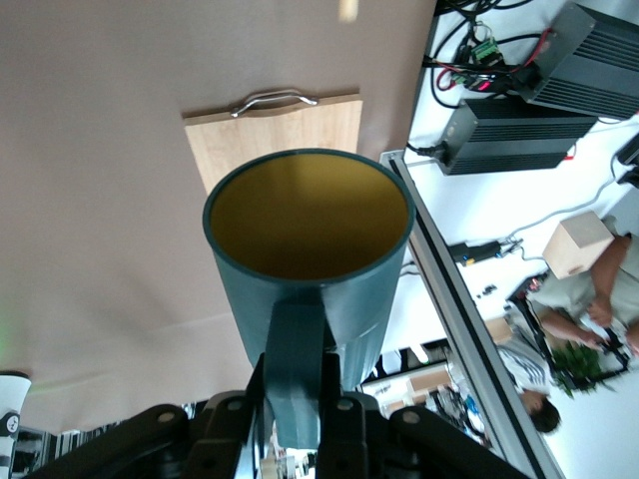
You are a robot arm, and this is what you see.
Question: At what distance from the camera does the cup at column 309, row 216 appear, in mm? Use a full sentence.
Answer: The cup at column 309, row 216 lies at roughly 198 millimetres from the camera.

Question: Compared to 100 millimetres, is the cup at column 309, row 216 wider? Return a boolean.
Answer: False

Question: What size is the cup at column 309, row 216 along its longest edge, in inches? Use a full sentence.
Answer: Taking its longest dimension, the cup at column 309, row 216 measures about 4.4 inches.

